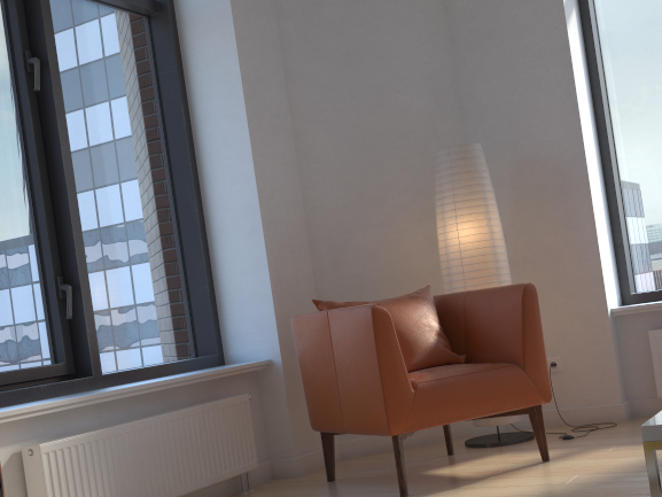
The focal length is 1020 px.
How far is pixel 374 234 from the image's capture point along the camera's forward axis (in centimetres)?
560

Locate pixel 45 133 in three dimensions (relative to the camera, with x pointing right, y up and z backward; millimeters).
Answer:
(-1247, 500, -4438)

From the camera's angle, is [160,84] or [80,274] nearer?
[80,274]

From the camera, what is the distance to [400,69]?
5.75 meters

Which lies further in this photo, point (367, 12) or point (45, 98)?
point (367, 12)

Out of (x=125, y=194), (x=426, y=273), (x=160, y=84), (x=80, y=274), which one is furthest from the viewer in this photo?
(x=426, y=273)

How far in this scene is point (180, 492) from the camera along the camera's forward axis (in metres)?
4.24

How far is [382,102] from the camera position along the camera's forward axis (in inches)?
224

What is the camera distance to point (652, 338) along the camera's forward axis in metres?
5.38

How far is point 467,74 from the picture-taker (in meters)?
5.81

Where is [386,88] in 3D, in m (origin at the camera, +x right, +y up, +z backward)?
(0.30, 0.88, -5.71)

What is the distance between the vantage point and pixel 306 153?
18.2 ft

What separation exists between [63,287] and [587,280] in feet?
9.11

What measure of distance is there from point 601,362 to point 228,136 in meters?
2.30

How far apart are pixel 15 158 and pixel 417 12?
2.54 meters

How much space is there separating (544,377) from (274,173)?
1750mm

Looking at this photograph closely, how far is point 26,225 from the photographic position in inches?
170

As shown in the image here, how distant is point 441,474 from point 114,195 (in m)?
2.01

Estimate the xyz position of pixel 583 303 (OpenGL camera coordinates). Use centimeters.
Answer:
(135, -30, -550)

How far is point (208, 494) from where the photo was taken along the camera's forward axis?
457cm

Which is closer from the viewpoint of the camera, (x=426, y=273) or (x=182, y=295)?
(x=182, y=295)

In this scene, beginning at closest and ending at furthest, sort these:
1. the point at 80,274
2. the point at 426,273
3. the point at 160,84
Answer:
the point at 80,274 < the point at 160,84 < the point at 426,273

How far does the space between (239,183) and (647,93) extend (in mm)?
2376
